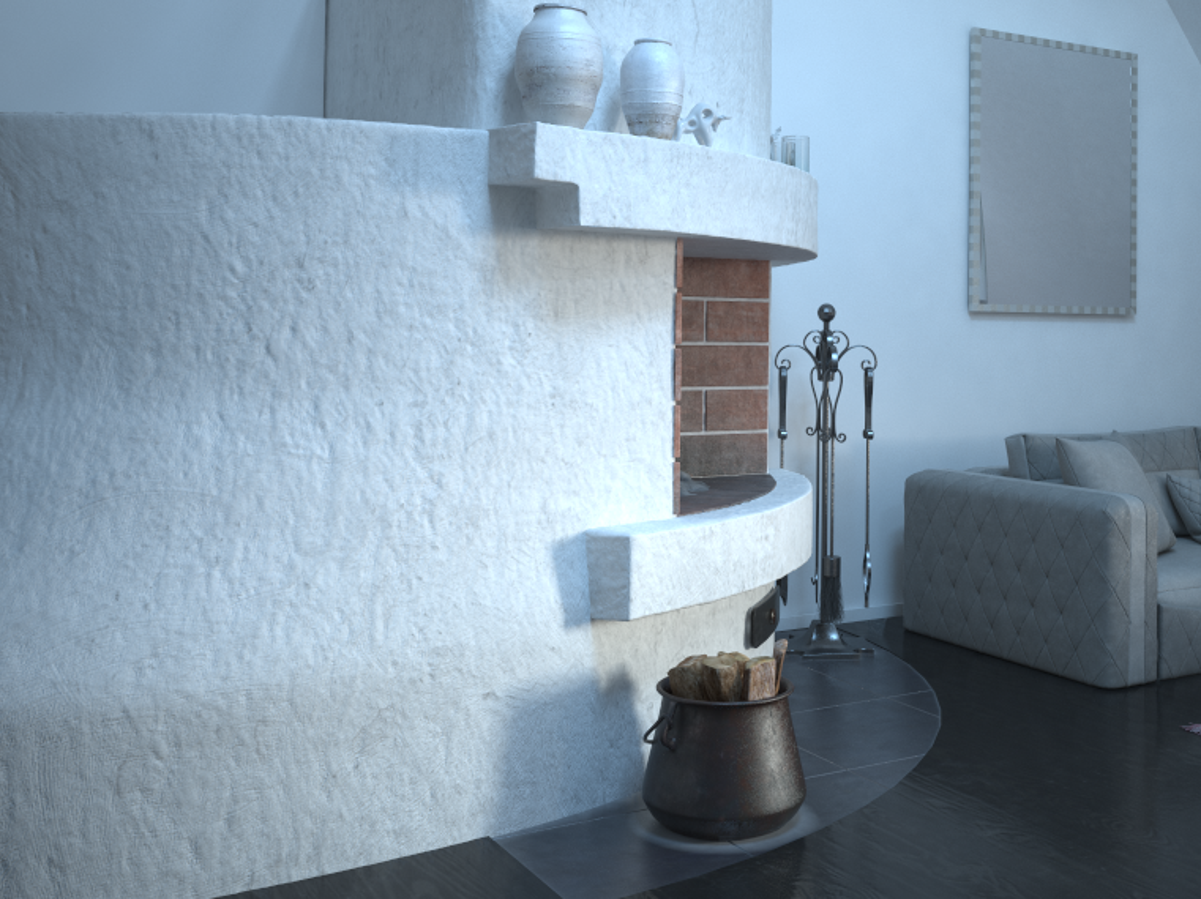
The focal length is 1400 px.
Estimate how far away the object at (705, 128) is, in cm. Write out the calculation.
Edges: (675, 139), (728, 116)
Physical size ~ 14.6 cm
Size in the image = sqrt((728 - 675)**2 + (139 - 116)**2) = 58 px
Distance from the camera = focal length * physical size / size in the image = 1400 * 14.6 / 58 = 352.4 cm
